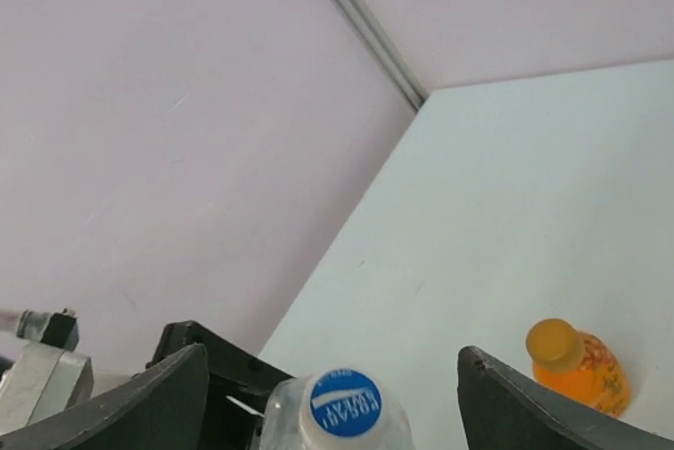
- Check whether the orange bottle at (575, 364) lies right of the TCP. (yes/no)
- yes
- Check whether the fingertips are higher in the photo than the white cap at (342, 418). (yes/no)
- yes
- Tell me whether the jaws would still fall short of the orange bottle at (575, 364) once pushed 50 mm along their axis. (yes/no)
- yes
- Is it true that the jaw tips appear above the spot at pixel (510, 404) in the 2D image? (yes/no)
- yes
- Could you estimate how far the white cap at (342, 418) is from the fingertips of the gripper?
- 33 mm
